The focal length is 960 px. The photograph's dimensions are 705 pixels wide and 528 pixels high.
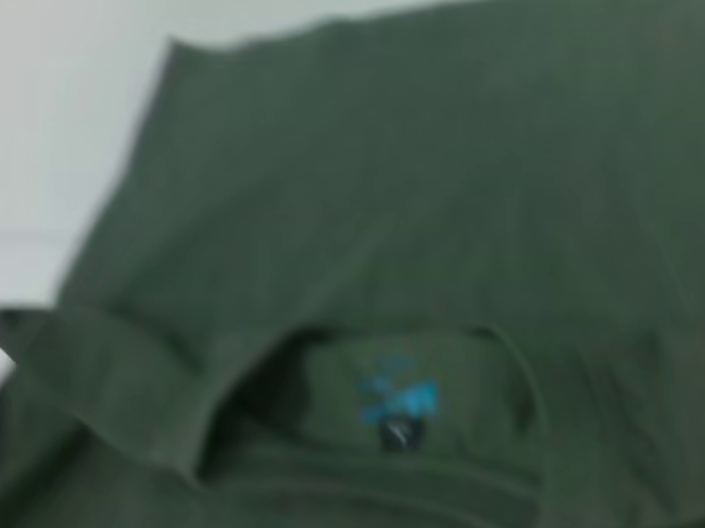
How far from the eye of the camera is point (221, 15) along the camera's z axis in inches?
26.54

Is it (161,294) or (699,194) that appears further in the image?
(161,294)

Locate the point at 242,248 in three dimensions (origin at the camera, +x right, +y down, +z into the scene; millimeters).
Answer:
(-58, -8, 510)

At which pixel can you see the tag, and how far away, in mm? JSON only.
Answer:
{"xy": [392, 435], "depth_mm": 391}

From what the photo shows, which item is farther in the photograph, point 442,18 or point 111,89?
point 111,89

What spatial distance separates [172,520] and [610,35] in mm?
307

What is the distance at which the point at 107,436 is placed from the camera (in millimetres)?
455

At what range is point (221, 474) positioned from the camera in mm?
421

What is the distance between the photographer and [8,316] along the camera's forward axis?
1.760 feet

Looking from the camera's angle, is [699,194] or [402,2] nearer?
[699,194]

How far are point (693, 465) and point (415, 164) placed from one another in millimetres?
217

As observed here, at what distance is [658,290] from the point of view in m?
0.373

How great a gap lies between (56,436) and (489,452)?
0.759ft

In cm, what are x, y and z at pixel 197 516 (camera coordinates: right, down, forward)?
(-6.7, 11.0, 41.5)

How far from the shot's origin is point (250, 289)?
0.487 m

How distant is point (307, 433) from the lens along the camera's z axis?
0.414m

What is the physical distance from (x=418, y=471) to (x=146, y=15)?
1.565 feet

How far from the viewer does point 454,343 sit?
0.404 m

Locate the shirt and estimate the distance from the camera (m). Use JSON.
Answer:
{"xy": [477, 314], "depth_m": 0.409}
